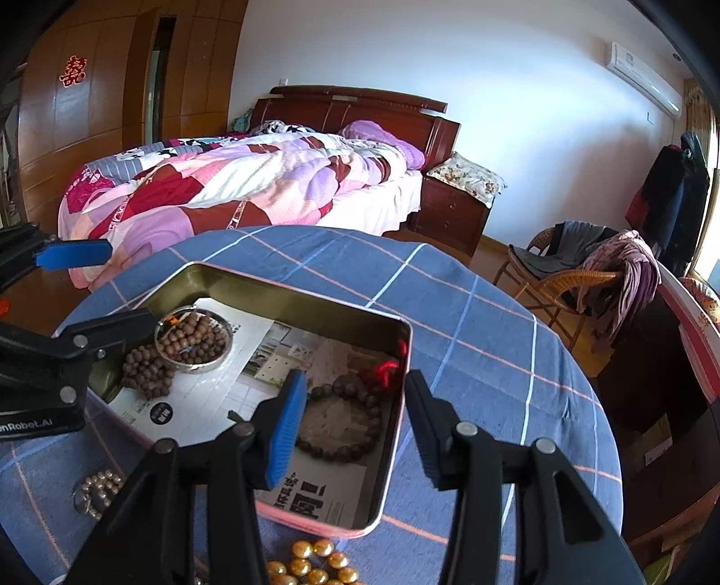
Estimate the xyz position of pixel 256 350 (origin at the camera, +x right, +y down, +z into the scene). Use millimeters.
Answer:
(-75, 34, 209)

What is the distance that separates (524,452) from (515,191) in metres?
2.318

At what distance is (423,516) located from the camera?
0.127 m

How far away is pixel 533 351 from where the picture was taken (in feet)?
0.817

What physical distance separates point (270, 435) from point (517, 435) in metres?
0.198

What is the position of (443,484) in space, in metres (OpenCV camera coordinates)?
(0.026, 0.051, 0.064)

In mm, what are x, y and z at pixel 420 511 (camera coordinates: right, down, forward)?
(42, 124, 130)

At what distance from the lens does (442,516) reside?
127mm

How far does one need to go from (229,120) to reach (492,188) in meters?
3.080

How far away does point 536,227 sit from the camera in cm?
182.0

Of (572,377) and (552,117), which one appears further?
(552,117)

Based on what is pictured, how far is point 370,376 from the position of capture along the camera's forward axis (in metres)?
0.201

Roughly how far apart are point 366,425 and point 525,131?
91.67 inches

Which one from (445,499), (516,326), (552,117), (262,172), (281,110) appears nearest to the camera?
(445,499)

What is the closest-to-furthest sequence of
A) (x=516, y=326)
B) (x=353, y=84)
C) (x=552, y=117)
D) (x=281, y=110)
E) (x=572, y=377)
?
(x=572, y=377) → (x=516, y=326) → (x=552, y=117) → (x=353, y=84) → (x=281, y=110)

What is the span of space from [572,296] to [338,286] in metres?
0.978

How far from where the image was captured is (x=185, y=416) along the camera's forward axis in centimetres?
15.1

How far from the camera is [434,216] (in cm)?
186.9

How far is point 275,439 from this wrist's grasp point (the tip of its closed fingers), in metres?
0.061

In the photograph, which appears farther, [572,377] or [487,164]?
[487,164]

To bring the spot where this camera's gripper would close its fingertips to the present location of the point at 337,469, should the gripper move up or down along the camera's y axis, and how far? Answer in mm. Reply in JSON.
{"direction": "down", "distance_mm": 61}

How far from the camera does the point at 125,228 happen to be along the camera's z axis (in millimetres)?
430

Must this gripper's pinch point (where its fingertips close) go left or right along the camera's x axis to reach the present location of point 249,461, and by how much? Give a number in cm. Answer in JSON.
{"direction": "left", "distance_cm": 3.0}

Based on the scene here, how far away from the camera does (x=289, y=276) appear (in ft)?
0.957

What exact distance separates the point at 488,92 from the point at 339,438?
240.3 centimetres

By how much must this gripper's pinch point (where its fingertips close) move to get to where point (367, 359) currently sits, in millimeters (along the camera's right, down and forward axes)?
(12, 6, 88)

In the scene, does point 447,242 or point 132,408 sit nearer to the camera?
point 132,408
